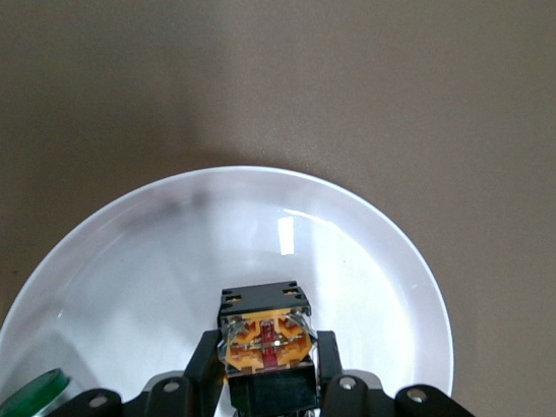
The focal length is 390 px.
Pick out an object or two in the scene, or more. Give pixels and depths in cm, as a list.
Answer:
- green cap [31,400]: 13.5 cm
- orange switch [266,345]: 14.2 cm

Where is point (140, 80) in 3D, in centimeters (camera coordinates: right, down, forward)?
(-5.3, -4.9, 15.3)

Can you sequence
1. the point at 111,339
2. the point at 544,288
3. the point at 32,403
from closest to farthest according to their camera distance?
the point at 32,403, the point at 111,339, the point at 544,288

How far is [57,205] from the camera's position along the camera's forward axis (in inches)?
6.02

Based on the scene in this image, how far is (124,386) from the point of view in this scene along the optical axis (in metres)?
0.160

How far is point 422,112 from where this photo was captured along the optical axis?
17.4cm

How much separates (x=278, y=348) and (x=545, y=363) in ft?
0.514

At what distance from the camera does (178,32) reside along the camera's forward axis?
0.154 m

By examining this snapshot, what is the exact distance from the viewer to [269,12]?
0.158m

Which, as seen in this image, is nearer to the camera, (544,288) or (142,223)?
(142,223)

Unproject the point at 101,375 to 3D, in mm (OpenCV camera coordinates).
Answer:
(-70, 67, 158)

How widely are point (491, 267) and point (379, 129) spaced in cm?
9.0

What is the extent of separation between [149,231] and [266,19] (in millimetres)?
96

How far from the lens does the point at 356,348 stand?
17.6cm

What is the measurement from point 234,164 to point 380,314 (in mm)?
93

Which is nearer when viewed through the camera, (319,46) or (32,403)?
(32,403)

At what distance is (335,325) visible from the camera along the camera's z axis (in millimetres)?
173

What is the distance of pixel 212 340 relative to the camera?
0.151 metres
